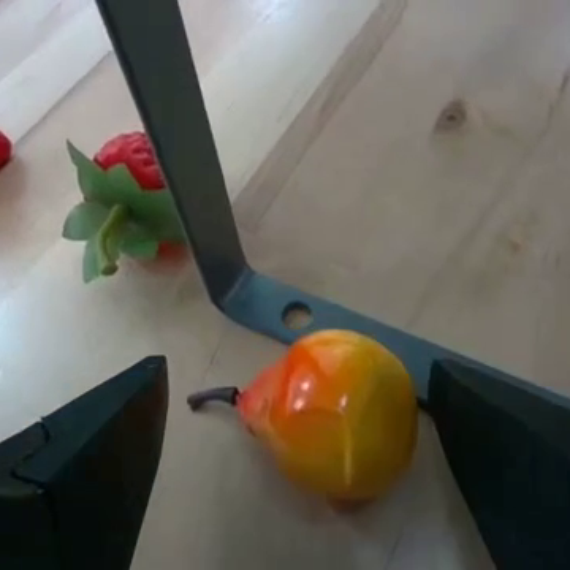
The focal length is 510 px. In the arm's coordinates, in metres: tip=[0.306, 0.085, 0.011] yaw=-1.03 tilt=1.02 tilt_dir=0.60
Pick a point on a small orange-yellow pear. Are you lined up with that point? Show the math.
Small orange-yellow pear: pixel (334, 412)
Spot straight below the gripper: (302, 379)
Offset right in the image ≈ 0.006 m
Offset up in the image ≈ -0.014 m
Image right, in the arm's axes = (cos(yaw), sin(yaw)) = (cos(-1.03), sin(-1.03)) = (0.515, -0.857)
Image up, in the arm's axes = (-sin(yaw), cos(yaw)) = (0.857, 0.515)
Move = offset right × image right + offset up × image up = 0.006 × (0.515, -0.857) + (-0.014) × (0.857, 0.515) = (-0.009, -0.012) m
New position = tip + move = (0.306, 0.085) + (-0.009, -0.012) = (0.297, 0.073) m
Length of the move = √((-0.009)² + (-0.012)²) = 0.015 m
Lined up (within 0.02 m)? 0.015 < 0.02, so yes
